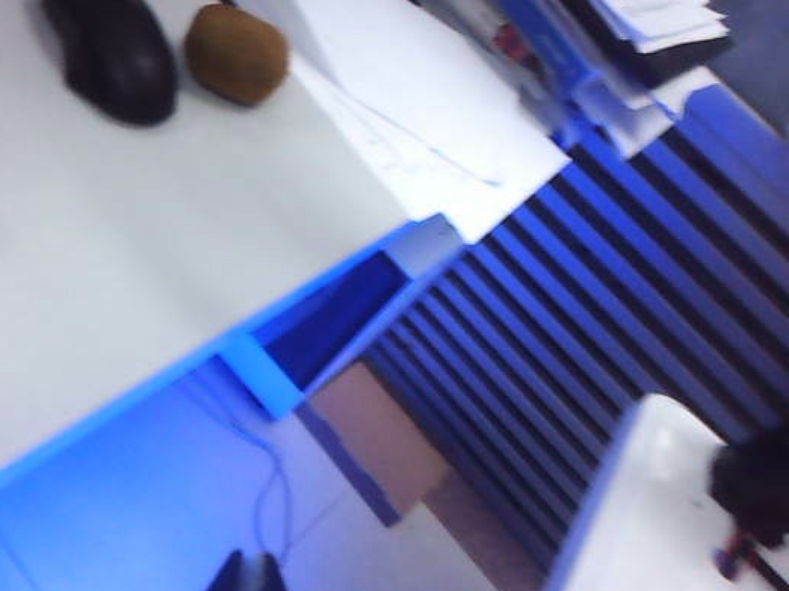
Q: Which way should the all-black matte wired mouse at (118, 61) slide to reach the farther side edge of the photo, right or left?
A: right
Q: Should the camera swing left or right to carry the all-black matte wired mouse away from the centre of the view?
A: right
